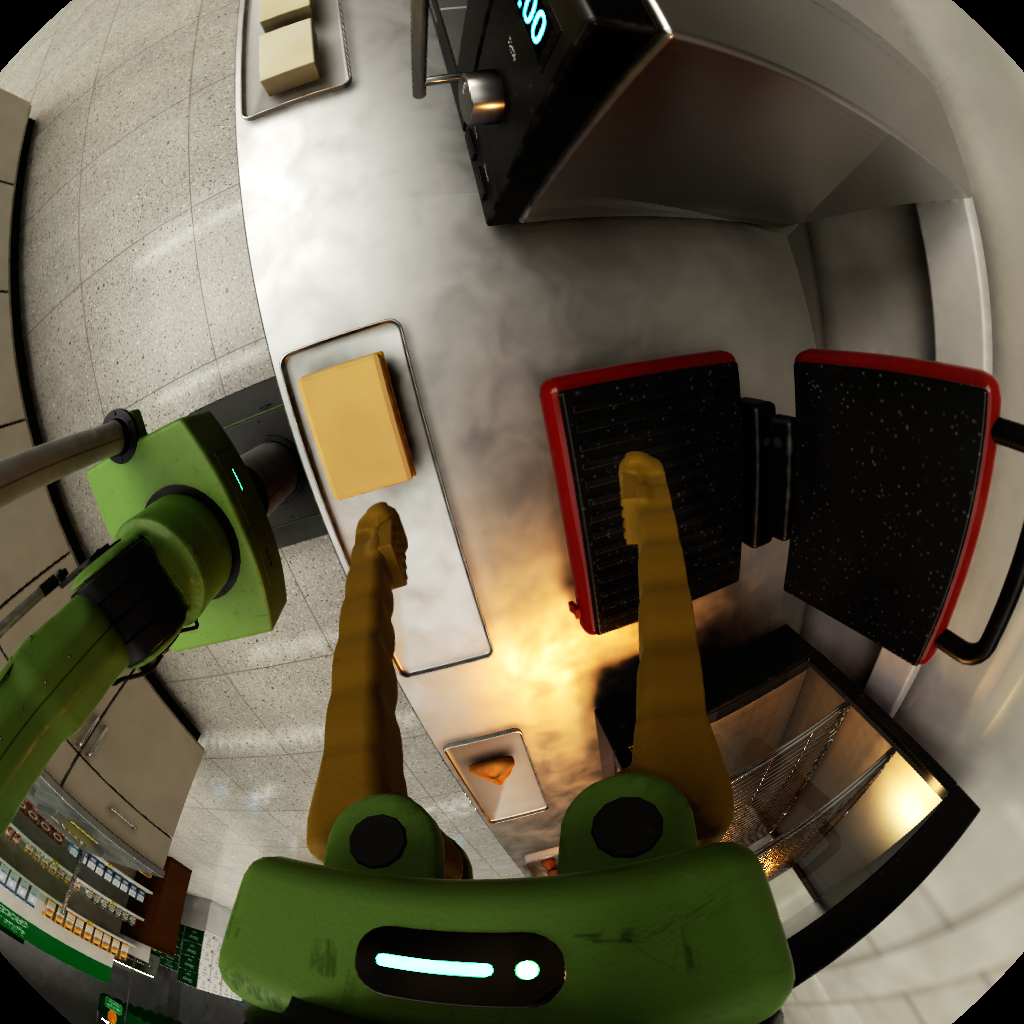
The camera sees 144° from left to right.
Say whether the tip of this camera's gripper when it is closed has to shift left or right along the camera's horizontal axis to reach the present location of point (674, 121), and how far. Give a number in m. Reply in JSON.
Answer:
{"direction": "right", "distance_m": 0.090}

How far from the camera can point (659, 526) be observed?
113 mm

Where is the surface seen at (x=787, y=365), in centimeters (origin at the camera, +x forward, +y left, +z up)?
(43.3, -36.8, 19.6)

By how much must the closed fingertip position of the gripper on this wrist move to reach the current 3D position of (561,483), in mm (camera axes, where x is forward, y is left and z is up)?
(216, -49, 23)

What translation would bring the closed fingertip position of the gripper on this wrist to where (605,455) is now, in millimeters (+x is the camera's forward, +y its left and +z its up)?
(197, -88, 49)

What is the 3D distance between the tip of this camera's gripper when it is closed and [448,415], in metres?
0.238

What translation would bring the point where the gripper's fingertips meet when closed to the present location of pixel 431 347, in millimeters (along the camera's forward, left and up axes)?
(186, 75, 152)

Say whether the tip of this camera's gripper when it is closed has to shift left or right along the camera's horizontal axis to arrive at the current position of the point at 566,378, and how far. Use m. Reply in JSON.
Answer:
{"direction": "right", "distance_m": 0.051}

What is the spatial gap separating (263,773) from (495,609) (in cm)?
231.5

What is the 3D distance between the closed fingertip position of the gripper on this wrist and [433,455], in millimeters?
232

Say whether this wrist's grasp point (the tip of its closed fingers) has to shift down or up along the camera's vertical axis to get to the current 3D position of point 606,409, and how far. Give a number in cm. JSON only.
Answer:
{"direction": "up", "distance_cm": 8.9}

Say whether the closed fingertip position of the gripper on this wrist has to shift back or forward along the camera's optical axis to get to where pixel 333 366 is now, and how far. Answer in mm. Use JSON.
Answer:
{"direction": "forward", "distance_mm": 140}

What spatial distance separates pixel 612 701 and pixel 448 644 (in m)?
0.287

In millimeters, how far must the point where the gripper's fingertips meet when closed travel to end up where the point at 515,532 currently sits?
270

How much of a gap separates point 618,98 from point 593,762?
0.837 meters

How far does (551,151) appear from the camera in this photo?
176 millimetres

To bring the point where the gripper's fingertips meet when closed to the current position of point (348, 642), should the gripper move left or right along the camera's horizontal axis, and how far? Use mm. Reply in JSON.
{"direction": "left", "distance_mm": 40}

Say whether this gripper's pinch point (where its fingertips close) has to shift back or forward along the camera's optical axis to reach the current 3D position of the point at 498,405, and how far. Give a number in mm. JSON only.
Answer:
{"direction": "forward", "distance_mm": 218}

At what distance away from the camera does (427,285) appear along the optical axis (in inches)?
13.28

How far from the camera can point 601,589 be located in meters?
0.423
